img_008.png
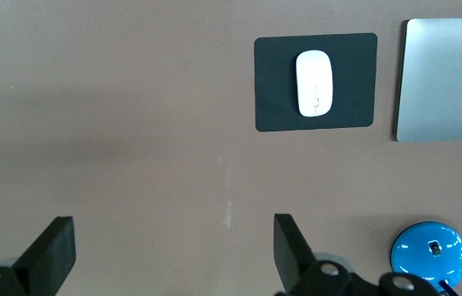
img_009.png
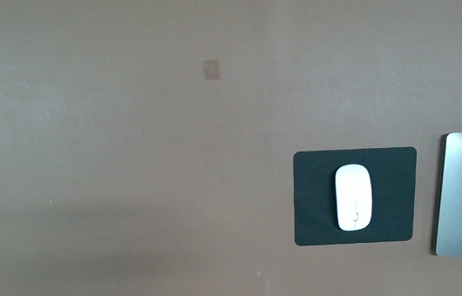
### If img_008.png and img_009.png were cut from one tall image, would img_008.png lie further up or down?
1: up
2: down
2

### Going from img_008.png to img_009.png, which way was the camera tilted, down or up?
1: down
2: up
2

